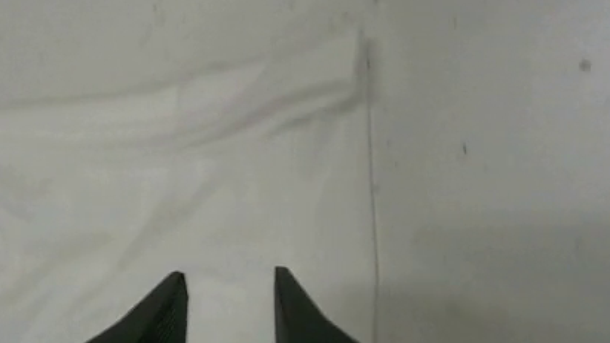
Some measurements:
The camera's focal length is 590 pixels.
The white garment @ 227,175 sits 117mm from the gripper's fingertips.
